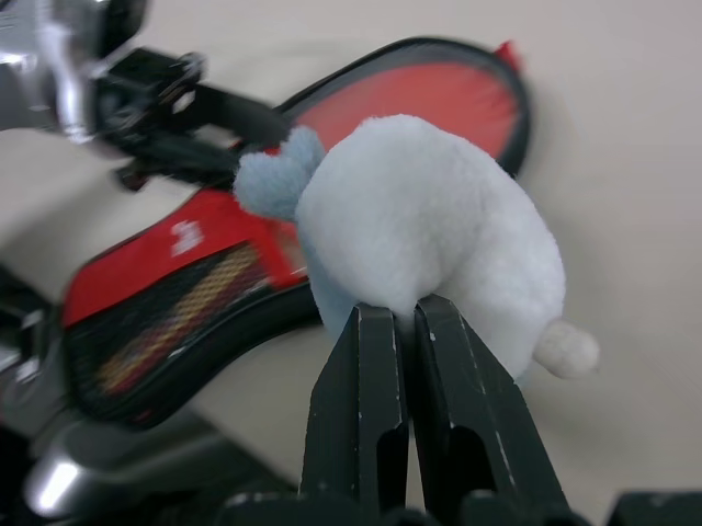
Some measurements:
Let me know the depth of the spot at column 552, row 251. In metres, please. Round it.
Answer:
approximately 0.11 m
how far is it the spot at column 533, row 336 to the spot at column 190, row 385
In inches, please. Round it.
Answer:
approximately 6 in
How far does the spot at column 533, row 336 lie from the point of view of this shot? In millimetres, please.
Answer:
approximately 102 mm
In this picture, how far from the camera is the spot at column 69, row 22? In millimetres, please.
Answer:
approximately 198 mm
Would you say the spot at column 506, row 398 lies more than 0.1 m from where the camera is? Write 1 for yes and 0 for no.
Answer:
0
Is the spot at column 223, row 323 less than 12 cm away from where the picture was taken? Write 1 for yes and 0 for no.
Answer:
0
